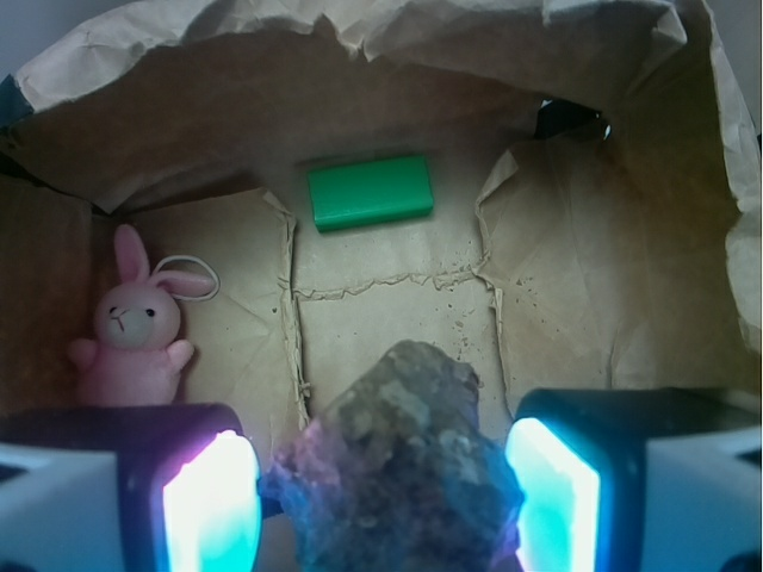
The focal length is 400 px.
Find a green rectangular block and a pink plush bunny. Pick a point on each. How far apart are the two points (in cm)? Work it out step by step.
Green rectangular block: at (374, 191), depth ≈ 20.7 cm
Pink plush bunny: at (131, 366), depth ≈ 18.5 cm
Difference across the image ≈ 14.8 cm
Depth difference = 20.7 - 18.5 = 2.2 cm
Total distance = √(difference across the image² + depth difference²) = √(14.8² + 2.2²) = 15.0 cm
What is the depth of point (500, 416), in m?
0.206
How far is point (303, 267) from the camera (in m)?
0.218
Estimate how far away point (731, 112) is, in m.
0.112
